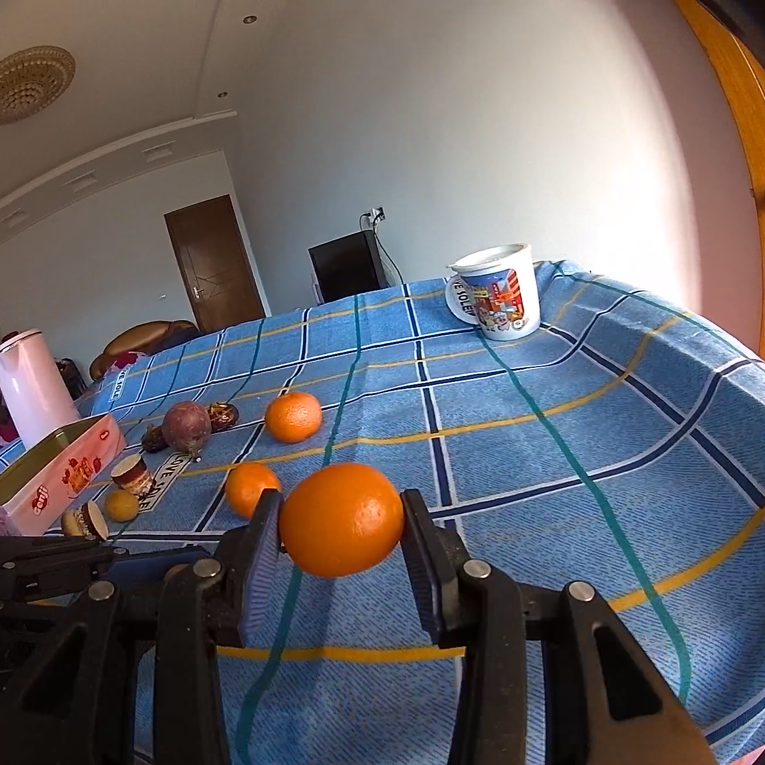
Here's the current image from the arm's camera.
Prompt: Tell me which of the pink box near <70, 461> and the orange near <341, 519> is more distant from the lens. Tell me briefly.
Response: The pink box, I'd say.

Prompt: Measure the width of the orange near <341, 519> from the image. (in cm) Answer in a sentence.
Response: I'd estimate 3.7 cm.

Prompt: ok so the blue cloth near <626, 450> and the printed mug near <492, 293>, which one is further away from the camera in this shot
Answer in a sentence.
Response: That's the printed mug.

Prompt: How long would a straight line from the pink box near <70, 461> to the blue cloth near <626, 450> be, in cm? Tell me briefly.
Response: ~48.1 cm

